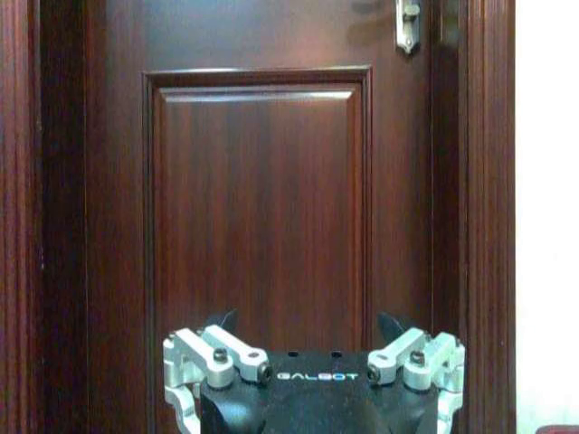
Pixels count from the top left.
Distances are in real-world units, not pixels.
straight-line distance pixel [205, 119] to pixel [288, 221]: 8.8 in
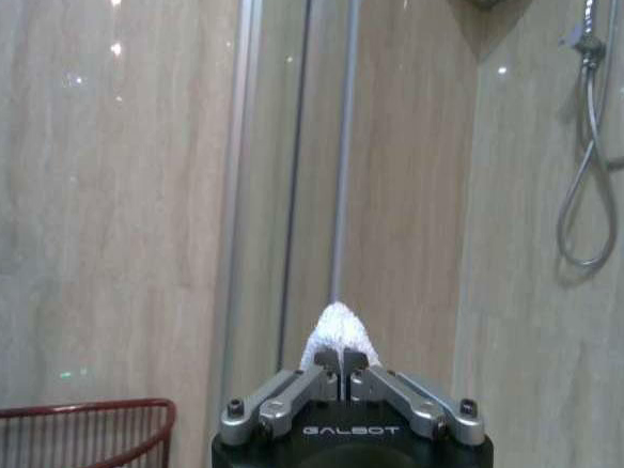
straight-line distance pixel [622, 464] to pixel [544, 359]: 6.2 in
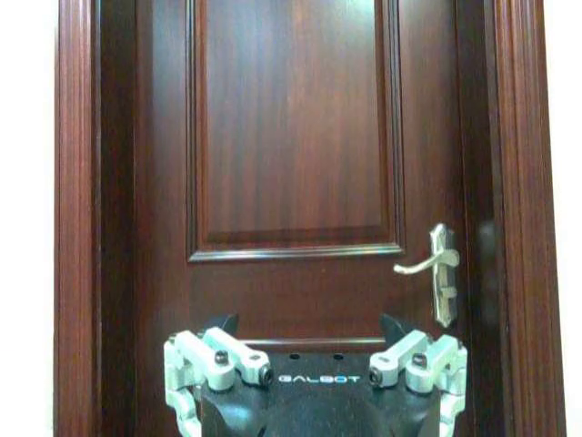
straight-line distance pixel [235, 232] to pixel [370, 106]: 13.5 in
